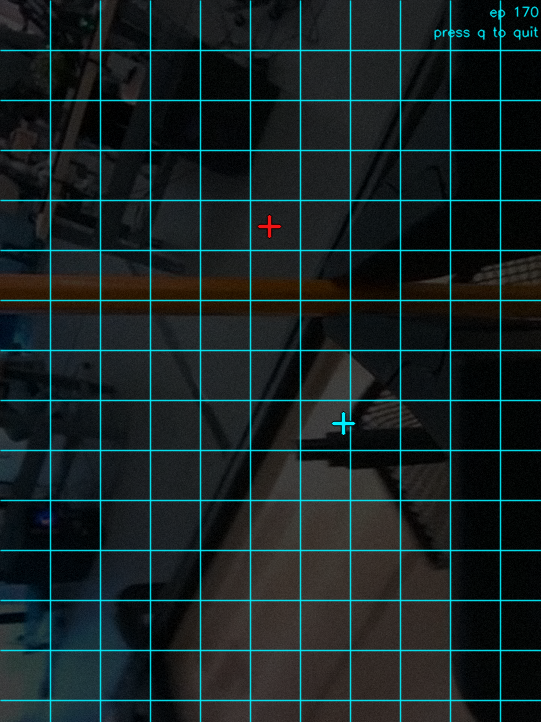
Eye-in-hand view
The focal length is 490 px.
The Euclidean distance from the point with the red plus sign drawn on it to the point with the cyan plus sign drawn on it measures 2.20 m.
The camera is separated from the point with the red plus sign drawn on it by 2.40 m.
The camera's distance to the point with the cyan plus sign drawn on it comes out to 0.31 m.
